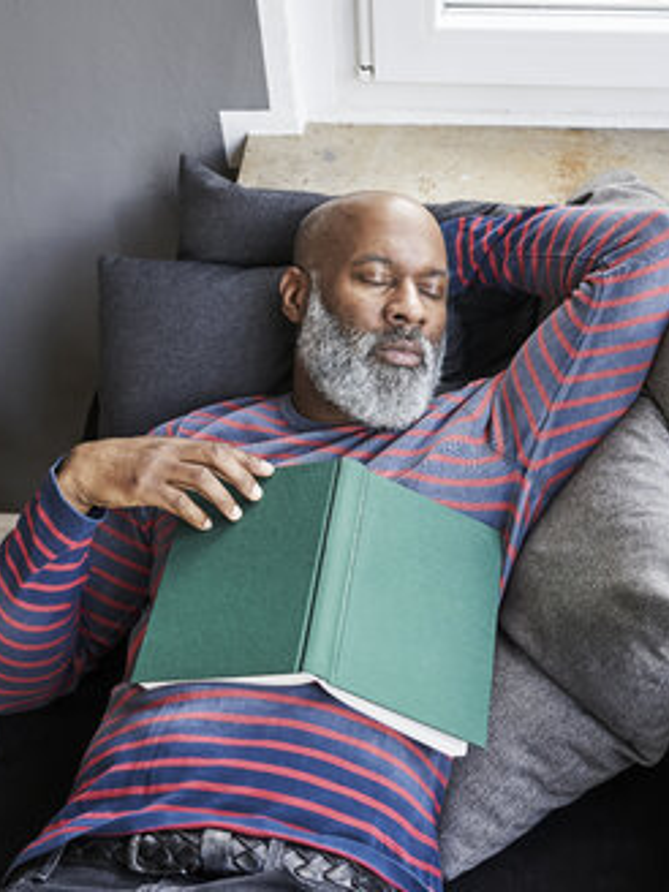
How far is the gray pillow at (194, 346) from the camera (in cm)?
148.1
